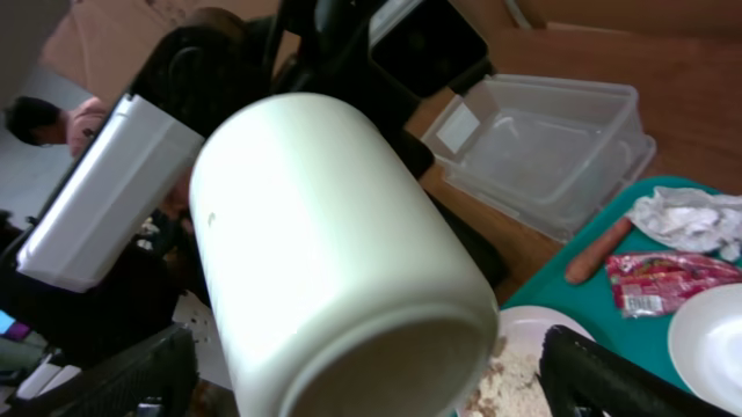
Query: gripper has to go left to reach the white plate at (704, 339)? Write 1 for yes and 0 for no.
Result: 0
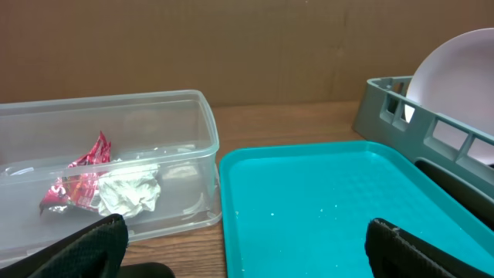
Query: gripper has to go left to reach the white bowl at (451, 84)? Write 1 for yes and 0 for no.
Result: 0
